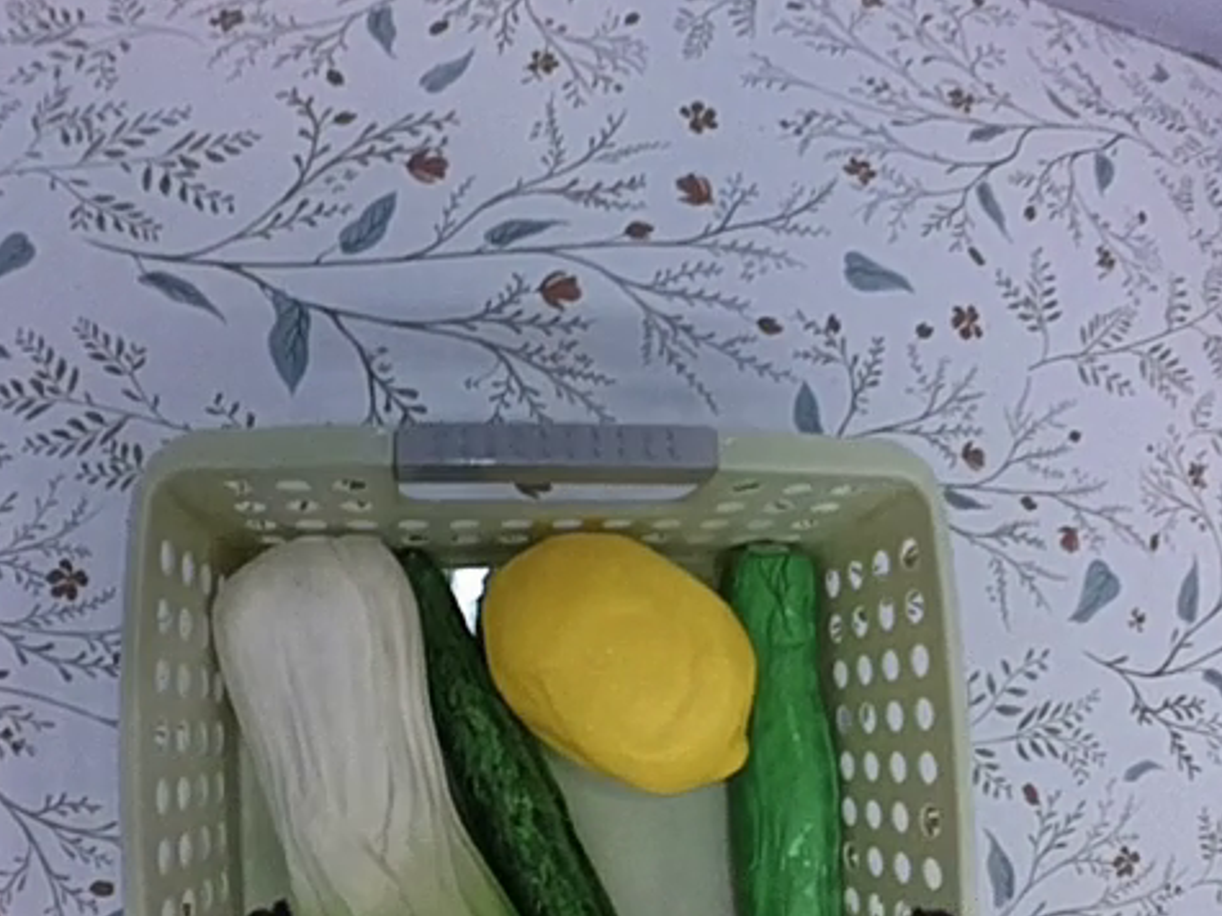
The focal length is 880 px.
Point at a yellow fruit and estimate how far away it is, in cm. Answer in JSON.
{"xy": [618, 657], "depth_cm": 22.3}
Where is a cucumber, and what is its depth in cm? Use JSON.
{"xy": [785, 793], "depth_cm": 25.1}
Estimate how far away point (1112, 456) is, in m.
0.339
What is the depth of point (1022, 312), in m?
0.349
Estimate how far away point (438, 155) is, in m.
0.318
